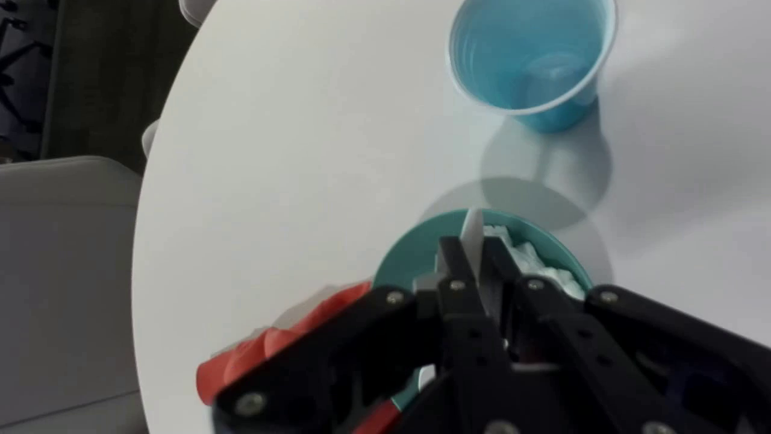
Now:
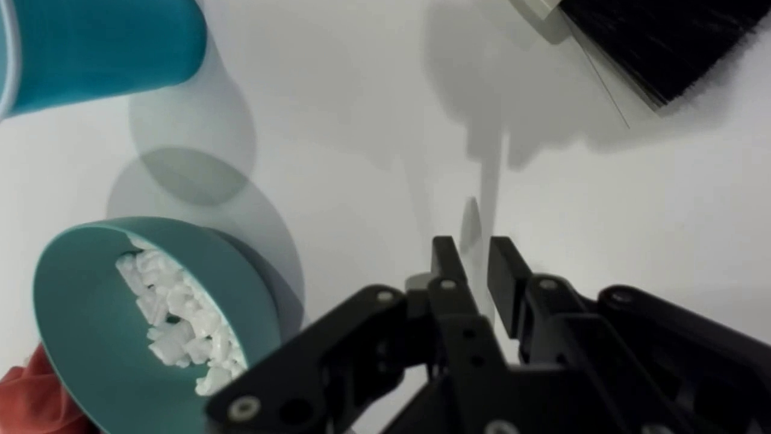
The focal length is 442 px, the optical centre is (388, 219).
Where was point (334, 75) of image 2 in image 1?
[711, 153]
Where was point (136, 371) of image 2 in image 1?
hidden
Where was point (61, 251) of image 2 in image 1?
[427, 228]
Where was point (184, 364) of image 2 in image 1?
hidden
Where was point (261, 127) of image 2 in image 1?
[618, 180]
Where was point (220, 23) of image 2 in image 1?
[609, 99]
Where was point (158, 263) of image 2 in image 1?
hidden
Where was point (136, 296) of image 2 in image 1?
hidden
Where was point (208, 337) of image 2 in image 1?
hidden
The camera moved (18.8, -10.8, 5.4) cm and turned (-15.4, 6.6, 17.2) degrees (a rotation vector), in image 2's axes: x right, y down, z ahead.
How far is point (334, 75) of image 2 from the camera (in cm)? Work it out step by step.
Same point in image 1: (711, 153)
Lens distortion: small
Corrected for the turn = (711, 153) rotated by (15.4, -6.6, -17.2) degrees = (616, -57)
Shift in x = 616 − 334 = 282 px
Pixels from centre = 616 − 388 = 228 px
Depth = (focal length × move right − pixels from centre × move ahead) / shift = (442 × 18.8 − 228 × 5.4) / 282 = (8309.6 − 1231.2) / 282 = 7078.4 / 282 = 25.1 cm
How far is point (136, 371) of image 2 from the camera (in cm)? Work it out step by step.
Same point in image 1: hidden, so can't triangulate
Estimated depth ≈ 31.8 cm
